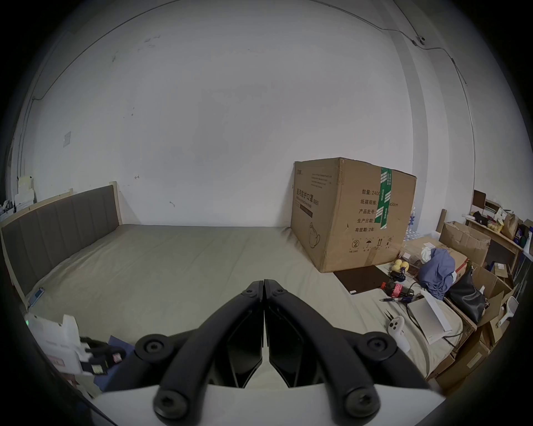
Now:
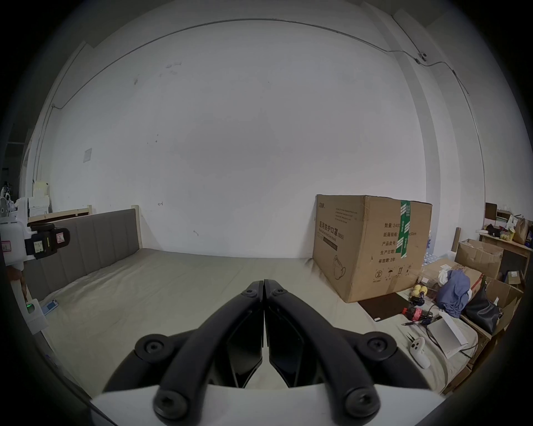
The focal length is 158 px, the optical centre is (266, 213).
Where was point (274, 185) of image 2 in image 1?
[250, 152]
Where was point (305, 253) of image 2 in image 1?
[282, 222]
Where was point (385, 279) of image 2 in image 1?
[362, 249]
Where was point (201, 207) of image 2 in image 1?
[176, 177]
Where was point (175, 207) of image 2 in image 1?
[151, 179]
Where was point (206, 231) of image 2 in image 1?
[182, 201]
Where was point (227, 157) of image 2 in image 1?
[202, 124]
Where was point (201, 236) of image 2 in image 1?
[177, 207]
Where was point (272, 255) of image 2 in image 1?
[249, 224]
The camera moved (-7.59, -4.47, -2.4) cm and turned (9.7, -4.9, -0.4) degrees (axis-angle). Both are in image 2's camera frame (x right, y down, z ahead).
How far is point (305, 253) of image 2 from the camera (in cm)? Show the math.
Same point in image 1: (282, 222)
Lens distortion: small
Without the rotation = (282, 222) rotated by (-9.7, 4.9, 0.4) degrees = (296, 250)
Parallax in x = 296 - 305 = -9 px, too small to triangulate
Depth ≈ 121.2 cm
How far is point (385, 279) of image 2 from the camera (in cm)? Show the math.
Same point in image 1: (362, 249)
Lens distortion: too large to triangulate
Depth ≈ 59.2 cm
